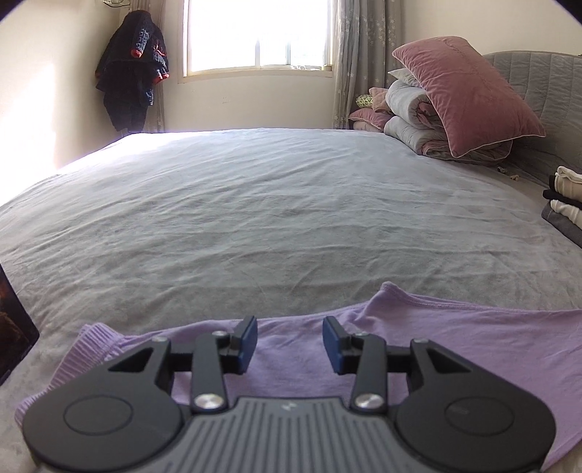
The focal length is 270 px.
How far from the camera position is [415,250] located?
30.8 centimetres

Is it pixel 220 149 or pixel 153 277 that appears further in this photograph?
pixel 220 149

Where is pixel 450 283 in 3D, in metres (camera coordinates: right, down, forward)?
(0.167, 0.047, 0.250)

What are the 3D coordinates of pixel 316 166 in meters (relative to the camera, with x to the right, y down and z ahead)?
(0.063, -0.173, 0.657)

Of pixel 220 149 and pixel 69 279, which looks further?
pixel 220 149

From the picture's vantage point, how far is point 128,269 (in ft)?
0.839

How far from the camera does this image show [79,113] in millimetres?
1480

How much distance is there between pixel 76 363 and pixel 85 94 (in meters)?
2.390

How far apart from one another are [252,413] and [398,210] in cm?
42.5

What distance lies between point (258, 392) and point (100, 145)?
240.8 centimetres

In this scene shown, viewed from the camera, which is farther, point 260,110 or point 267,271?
point 260,110

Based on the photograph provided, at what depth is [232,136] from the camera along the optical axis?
46.41 inches

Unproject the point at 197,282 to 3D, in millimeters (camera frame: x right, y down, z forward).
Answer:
(-87, 43, 243)

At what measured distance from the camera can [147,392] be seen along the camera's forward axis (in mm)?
54

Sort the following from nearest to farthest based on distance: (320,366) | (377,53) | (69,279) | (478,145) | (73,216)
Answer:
1. (320,366)
2. (69,279)
3. (73,216)
4. (478,145)
5. (377,53)

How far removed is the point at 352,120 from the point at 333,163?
1.792 metres

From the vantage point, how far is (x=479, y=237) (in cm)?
35.0

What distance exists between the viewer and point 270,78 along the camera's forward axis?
2228 mm

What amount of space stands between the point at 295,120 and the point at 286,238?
2.344m

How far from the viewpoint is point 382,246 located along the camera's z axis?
12.36 inches

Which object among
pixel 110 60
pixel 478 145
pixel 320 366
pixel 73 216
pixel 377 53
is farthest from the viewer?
pixel 377 53

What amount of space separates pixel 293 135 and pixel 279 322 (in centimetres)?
111.4

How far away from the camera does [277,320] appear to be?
0.662ft
